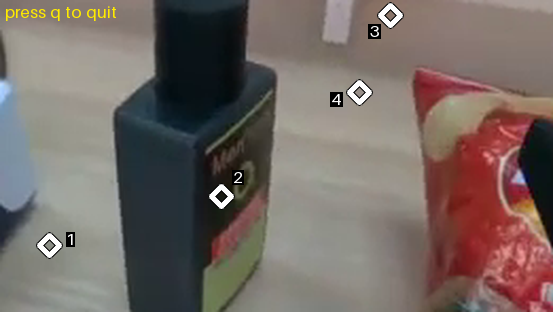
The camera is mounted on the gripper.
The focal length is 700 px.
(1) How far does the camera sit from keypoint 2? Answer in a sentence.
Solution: I'd say 25.2 cm.
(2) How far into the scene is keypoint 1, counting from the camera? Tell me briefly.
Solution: Maybe 32.5 cm.
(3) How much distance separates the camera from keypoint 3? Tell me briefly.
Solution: Roughly 53.2 cm from the viewpoint.
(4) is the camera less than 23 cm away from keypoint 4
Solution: nope
